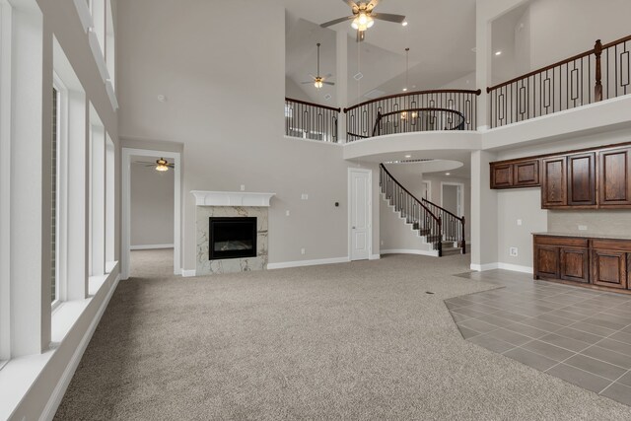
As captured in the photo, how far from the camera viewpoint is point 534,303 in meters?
4.61

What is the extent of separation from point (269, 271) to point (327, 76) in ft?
26.8

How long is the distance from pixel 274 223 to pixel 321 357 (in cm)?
492

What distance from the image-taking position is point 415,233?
10.2 m

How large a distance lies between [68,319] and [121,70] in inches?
204

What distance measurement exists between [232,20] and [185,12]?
0.96 metres

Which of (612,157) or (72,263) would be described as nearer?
(72,263)

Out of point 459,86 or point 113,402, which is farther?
point 459,86

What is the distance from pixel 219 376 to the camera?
8.16ft

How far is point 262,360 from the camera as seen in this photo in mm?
2760

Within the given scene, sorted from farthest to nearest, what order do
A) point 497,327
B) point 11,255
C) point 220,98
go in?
point 220,98
point 497,327
point 11,255

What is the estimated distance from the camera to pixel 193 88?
6695mm

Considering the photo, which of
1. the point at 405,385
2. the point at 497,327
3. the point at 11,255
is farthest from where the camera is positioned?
the point at 497,327

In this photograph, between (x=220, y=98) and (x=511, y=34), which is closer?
(x=220, y=98)

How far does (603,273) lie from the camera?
5293 mm

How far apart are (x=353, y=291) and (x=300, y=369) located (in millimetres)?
2770

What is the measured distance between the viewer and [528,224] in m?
6.92

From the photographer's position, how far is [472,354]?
9.45 feet

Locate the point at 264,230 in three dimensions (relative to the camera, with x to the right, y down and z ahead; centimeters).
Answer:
(-115, 45, 738)

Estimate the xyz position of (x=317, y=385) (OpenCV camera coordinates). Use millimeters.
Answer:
(18, 1266, 2354)

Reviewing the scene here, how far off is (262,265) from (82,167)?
4667mm

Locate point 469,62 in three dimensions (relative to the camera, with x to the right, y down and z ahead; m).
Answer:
(5.14, -4.92, 10.80)

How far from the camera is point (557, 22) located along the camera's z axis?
23.1ft
